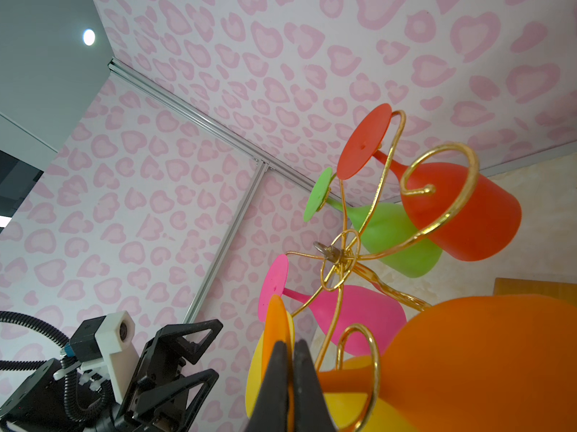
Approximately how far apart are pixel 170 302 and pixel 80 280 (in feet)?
0.824

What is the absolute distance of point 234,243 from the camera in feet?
2.774

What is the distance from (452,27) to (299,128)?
15.80 inches

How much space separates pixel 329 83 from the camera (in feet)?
1.700

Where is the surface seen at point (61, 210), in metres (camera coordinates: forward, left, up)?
(0.702, 0.660, 0.015)

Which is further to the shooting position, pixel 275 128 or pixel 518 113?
pixel 275 128

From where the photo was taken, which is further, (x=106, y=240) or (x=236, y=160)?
(x=236, y=160)

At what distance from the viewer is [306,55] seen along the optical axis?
0.485m

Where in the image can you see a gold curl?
[357,355]

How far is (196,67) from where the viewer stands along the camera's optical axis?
0.654 meters

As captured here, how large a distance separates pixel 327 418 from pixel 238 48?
0.639 metres

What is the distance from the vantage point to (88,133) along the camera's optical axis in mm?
745

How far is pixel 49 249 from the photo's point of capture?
68.2 cm

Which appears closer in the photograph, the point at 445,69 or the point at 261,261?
the point at 445,69

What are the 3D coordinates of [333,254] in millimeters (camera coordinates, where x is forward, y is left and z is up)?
(213, -39, -32)

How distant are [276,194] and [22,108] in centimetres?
212.6

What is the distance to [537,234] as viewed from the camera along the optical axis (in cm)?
37.1

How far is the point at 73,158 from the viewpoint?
0.725 metres
